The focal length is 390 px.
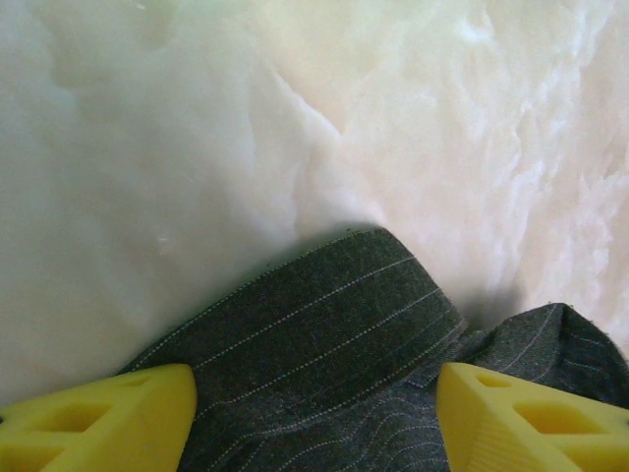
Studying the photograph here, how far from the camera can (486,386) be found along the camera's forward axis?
76 mm

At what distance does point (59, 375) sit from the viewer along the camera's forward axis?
0.078m

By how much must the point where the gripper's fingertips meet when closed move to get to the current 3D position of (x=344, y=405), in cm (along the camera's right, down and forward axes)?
(0.9, 0.9, 0.7)

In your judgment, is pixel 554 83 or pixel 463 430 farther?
pixel 554 83

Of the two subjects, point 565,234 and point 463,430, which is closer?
point 463,430

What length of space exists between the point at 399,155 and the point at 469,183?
35 millimetres

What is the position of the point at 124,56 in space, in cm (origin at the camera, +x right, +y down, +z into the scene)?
(-3.4, -3.4, 7.2)

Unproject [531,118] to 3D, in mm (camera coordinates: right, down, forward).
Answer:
(83, -45, 142)

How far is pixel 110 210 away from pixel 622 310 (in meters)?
0.288

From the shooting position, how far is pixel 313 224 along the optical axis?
10.2cm

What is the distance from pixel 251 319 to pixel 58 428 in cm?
4.2

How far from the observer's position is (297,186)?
9.7 centimetres

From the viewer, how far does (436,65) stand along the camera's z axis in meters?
0.112

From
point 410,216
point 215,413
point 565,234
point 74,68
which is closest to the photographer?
point 74,68

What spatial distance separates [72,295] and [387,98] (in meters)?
0.090

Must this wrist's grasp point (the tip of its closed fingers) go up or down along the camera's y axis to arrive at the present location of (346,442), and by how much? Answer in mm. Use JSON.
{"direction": "down", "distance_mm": 27}

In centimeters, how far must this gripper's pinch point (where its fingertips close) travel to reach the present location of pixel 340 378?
1.0

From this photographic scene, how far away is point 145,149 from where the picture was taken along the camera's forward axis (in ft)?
0.254

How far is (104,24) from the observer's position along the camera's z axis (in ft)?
0.226

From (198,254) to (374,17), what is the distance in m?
0.074

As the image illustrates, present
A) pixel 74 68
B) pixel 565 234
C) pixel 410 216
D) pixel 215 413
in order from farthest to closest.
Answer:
pixel 565 234, pixel 410 216, pixel 215 413, pixel 74 68

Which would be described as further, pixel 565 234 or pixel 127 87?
pixel 565 234

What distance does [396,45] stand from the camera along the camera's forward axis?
0.337 ft

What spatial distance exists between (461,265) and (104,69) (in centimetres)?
12.3

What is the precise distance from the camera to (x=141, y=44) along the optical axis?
0.073m

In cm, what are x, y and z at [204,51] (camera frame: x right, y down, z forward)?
(-2.1, -3.8, 7.9)

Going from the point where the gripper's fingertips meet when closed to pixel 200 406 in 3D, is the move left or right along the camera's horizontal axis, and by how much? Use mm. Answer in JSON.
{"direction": "left", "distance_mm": 26}
